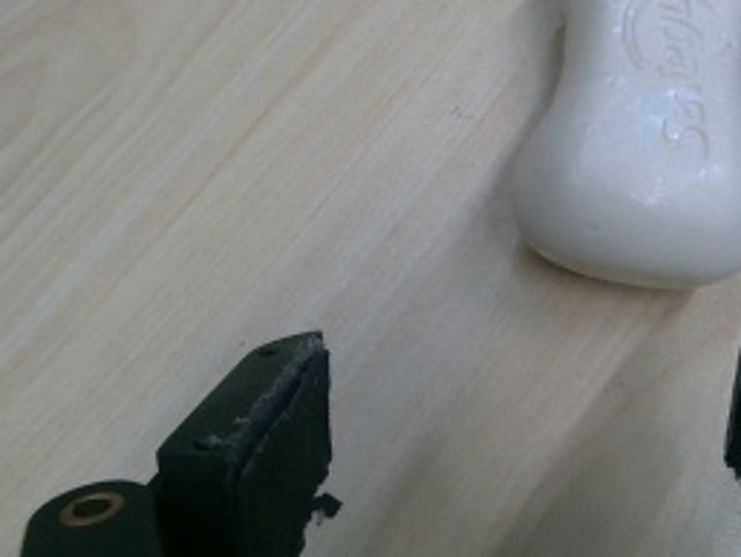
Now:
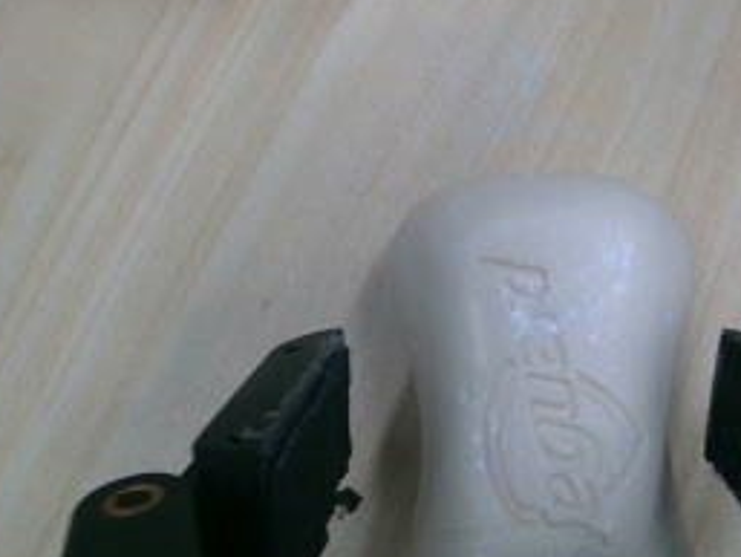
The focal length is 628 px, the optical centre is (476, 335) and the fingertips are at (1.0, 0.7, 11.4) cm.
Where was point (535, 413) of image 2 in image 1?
[661, 12]
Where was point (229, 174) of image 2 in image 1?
out of view
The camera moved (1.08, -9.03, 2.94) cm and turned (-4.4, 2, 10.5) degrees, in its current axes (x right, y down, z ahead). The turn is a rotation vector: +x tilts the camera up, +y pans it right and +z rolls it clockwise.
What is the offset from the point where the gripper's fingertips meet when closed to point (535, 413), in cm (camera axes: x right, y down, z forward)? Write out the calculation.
Same point in image 1: (661, 12)
Lens distortion: small
Corrected for the turn = (661, 12) rotated by (4.4, -2, -10.5) degrees = (577, -76)
Disparity in y = -76 − 413 = -489 px
Pixels from centre = -76 − 335 = -411 px
Depth = (focal length × move down − pixels from centre × move ahead) / disparity = (628 × (-9.03) − (-411) × 2.94) / (-489) = (-5670.84 − (-1208.34)) / (-489) = -4462.5 / (-489) = 9.1 cm
Right of the camera = (x − centre x) × depth / focal length = (535 − 476) × 9.1 / 628 = 0.9 cm
Down from the camera = (y − centre y) × depth / focal length = (413 − 335) × 9.1 / 628 = 1.1 cm
Offset = (right, down, depth) − fingertips = (0.9, 1.1, 9.1) − (1.0, 0.7, 11.4) = (-0.1, 0.4, -2.3) cm
Between the fingers? yes
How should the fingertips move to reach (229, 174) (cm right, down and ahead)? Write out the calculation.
Same point in image 1: out of view, so can't triangulate
Estimated depth ≈ 13.3 cm
Right of the camera = (x − centre x) × depth / focal length = (229 − 476) × 13.3 / 628 = -5.2 cm
Down from the camera = (y − centre y) × depth / focal length = (174 − 335) × 13.3 / 628 = -3.4 cm
Offset = (right, down, depth) − fingertips = (-5.2, -3.4, 13.3) − (1.0, 0.7, 11.4) = (-6.2, -4.1, 1.9) cm
Between the fingers? no
